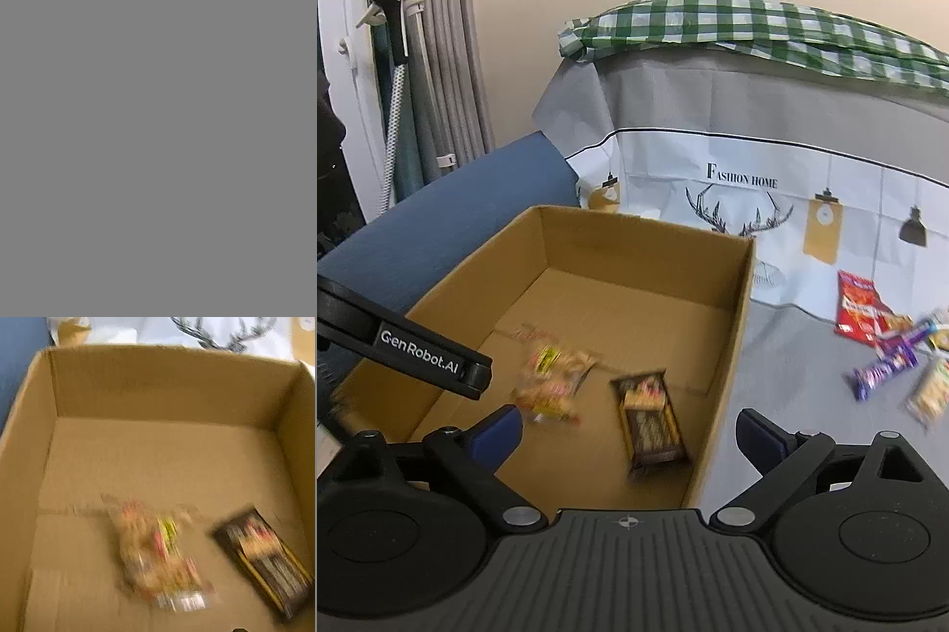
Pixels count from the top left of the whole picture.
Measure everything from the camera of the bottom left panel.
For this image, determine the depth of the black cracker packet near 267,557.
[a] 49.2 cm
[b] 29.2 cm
[b]

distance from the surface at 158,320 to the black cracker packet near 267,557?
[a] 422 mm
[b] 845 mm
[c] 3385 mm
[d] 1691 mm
[a]

